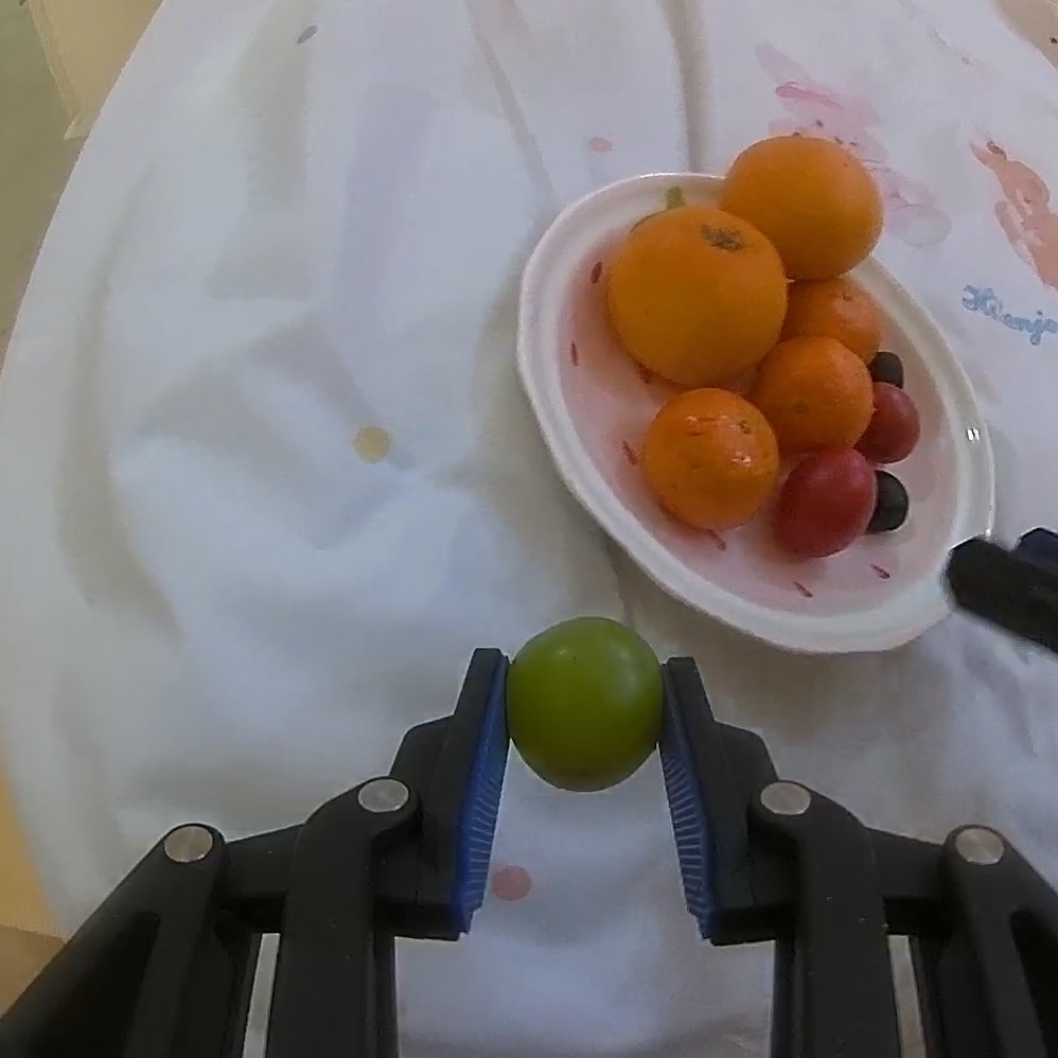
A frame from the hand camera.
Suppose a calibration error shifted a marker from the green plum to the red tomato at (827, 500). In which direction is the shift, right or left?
Right
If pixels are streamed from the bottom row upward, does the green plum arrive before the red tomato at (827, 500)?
Yes
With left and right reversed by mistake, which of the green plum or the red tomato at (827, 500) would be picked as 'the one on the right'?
The green plum
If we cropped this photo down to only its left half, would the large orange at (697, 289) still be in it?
No
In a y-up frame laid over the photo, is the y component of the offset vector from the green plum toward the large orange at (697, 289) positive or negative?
Positive
